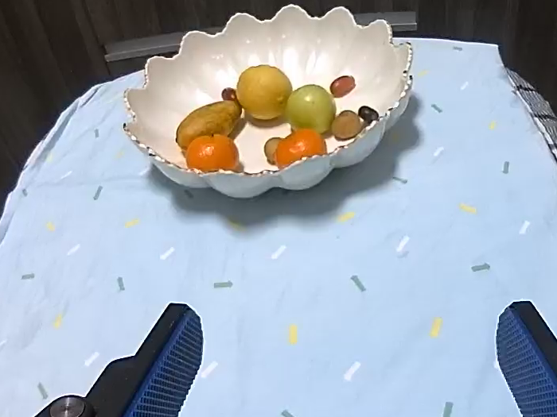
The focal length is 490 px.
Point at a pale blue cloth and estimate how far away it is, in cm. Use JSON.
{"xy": [348, 303], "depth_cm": 34.0}
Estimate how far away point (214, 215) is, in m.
0.42
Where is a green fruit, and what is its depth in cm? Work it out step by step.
Location: (312, 109)
Edge pixels: (287, 103), (335, 113)
Size in the image = sqrt((335 - 287)^2 + (113 - 103)^2) = 49 px
Real size: about 4.6 cm
Depth = focal length * real size / size in the image = 490 * 4.6 / 49 = 46.0 cm
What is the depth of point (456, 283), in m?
0.34
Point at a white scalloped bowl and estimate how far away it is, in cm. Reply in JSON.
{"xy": [308, 48], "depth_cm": 55.8}
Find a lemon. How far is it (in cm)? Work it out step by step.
Location: (263, 87)
Edge pixels: (252, 116), (272, 65)
Size in the image = sqrt((272 - 252)^2 + (116 - 65)^2) = 55 px
Real size: about 5.4 cm
Depth = focal length * real size / size in the image = 490 * 5.4 / 55 = 48.1 cm
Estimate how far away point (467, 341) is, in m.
0.30
